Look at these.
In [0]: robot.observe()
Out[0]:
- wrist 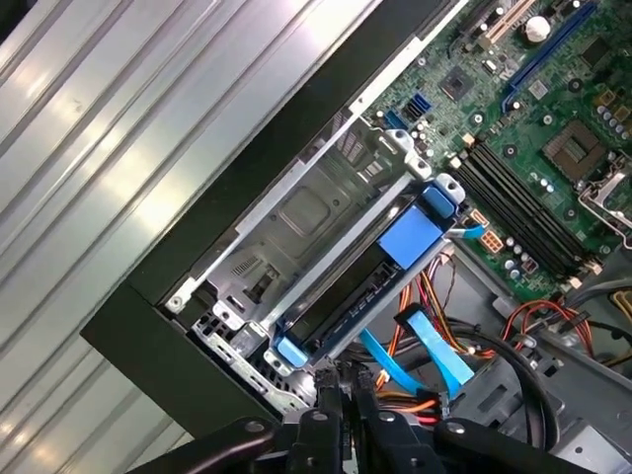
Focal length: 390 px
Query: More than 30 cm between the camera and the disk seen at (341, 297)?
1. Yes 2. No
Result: 2
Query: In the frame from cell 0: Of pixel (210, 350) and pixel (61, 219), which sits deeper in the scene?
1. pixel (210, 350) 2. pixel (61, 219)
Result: 2
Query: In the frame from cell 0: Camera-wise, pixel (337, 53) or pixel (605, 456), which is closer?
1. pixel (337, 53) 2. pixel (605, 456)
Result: 1
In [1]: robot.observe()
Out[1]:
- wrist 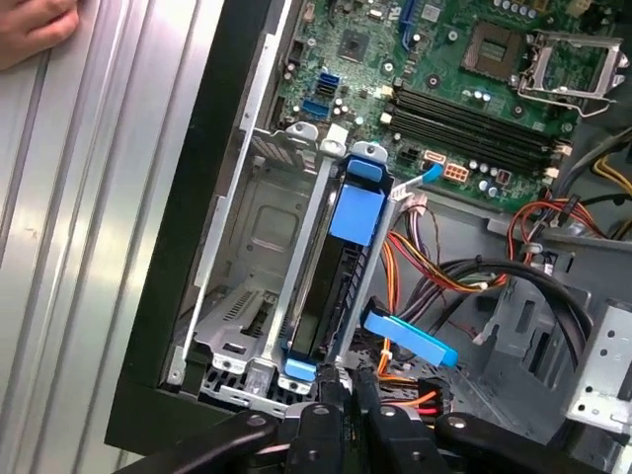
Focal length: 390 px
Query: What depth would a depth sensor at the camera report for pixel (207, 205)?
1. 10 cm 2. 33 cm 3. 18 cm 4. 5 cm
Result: 3
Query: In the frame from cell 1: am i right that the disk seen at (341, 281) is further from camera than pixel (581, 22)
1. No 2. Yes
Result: 1
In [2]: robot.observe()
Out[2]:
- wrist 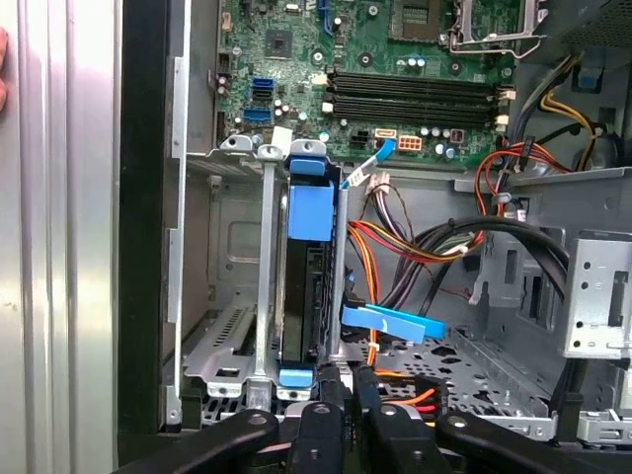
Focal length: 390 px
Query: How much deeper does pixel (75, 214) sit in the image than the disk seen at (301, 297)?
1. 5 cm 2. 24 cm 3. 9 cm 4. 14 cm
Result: 4
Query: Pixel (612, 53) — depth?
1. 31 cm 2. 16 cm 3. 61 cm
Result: 1
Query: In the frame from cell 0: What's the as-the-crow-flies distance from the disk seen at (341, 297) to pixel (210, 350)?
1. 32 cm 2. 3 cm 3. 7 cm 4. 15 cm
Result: 3
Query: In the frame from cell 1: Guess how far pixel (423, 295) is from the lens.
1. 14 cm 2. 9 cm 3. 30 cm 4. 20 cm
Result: 3
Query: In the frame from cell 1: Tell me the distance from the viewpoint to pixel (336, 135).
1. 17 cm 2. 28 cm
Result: 2
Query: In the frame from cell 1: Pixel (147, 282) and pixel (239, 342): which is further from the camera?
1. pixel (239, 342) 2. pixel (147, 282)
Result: 1
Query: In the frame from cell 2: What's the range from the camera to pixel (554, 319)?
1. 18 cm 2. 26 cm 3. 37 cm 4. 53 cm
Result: 2
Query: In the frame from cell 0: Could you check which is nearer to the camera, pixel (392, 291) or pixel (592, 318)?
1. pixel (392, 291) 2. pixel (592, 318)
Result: 1
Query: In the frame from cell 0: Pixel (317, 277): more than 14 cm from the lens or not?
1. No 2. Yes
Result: 2
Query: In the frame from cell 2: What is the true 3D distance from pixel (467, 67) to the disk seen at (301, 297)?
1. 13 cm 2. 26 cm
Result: 2
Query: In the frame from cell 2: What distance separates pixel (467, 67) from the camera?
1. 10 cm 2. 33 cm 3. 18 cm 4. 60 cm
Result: 2
